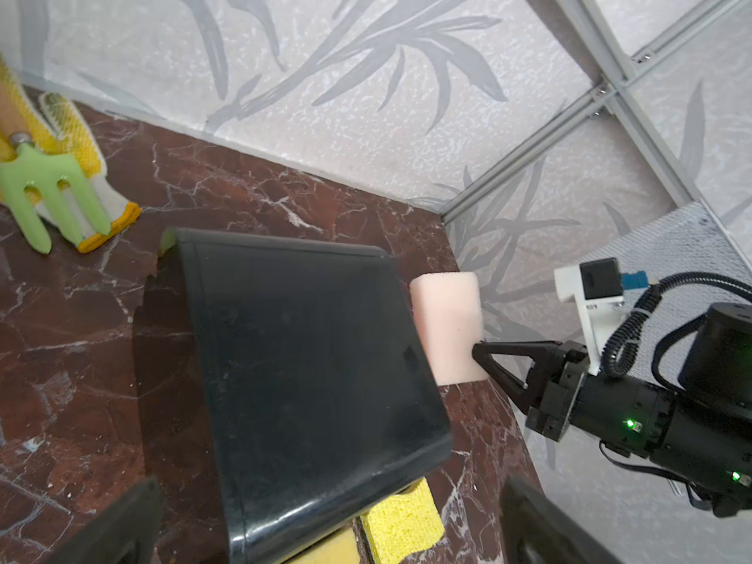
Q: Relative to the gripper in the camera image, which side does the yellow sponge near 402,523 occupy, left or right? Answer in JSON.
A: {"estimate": "right"}
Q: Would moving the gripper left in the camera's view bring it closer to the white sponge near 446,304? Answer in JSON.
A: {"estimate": "no"}
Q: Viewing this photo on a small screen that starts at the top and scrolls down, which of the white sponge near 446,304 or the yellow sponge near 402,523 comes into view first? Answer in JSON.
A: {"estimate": "the white sponge"}
